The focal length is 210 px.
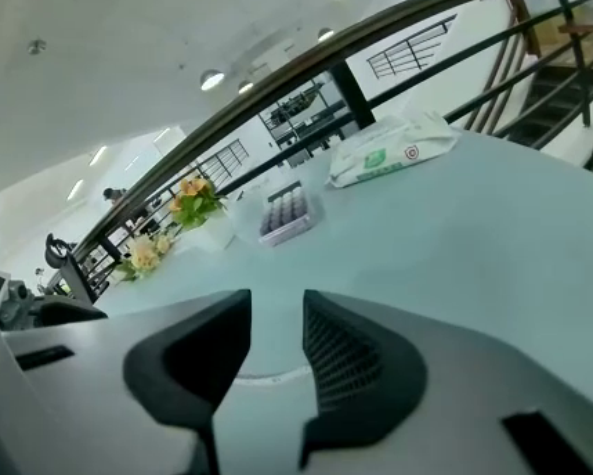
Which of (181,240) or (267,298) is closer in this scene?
(267,298)

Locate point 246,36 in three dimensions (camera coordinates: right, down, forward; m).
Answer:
(-1.080, -4.550, 3.314)

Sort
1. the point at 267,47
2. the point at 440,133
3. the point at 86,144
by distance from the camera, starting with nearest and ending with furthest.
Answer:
the point at 440,133, the point at 86,144, the point at 267,47

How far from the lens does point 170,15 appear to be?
1643 mm

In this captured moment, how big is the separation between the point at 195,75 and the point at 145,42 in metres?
1.857

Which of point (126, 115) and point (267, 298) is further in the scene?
point (126, 115)

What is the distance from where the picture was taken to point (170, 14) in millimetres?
1617

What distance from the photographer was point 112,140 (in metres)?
2.287

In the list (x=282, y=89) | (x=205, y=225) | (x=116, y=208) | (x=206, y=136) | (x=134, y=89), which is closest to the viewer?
(x=205, y=225)

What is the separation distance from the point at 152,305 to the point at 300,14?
20.143ft

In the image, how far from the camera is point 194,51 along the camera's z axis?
2800 mm

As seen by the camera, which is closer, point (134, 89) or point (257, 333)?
point (257, 333)

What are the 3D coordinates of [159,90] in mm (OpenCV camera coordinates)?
(-2709, -2790, 2926)

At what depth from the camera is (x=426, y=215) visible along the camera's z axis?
196 mm

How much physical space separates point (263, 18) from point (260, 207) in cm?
531.9

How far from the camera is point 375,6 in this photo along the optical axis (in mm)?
2814

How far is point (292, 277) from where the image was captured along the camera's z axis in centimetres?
24.0

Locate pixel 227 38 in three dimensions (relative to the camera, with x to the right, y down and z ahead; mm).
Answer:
(-1432, -4189, 3020)

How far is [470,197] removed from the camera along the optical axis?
0.174m

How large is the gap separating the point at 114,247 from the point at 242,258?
3.650ft

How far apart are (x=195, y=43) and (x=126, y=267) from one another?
4485 mm

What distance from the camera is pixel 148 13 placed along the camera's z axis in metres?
1.347

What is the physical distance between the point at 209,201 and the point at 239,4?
459.1cm
